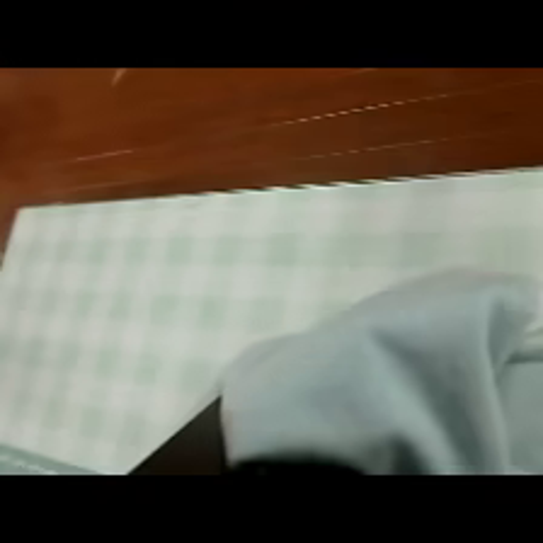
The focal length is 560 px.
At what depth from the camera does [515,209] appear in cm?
51.5

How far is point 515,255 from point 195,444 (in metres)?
0.446

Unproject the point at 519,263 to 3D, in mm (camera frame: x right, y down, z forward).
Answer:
(254, -35, 499)

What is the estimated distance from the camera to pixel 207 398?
647 millimetres

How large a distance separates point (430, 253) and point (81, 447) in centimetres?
50.0

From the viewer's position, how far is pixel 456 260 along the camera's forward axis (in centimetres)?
53.0

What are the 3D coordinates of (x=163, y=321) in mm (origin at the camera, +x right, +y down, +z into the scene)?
(-93, 25, 714)

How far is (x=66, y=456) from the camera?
745 mm

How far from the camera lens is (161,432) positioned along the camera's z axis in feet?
2.203

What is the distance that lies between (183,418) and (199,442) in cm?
51.8

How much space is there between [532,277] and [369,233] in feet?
0.533

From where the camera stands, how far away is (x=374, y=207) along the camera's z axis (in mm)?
593

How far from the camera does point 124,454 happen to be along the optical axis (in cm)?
69.2

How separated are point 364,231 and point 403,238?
44 mm

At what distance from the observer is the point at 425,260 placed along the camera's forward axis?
0.547 m

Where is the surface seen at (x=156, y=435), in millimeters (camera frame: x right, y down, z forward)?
(-96, 162, 674)

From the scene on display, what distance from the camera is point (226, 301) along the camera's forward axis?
667 mm

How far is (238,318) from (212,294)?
5.3cm
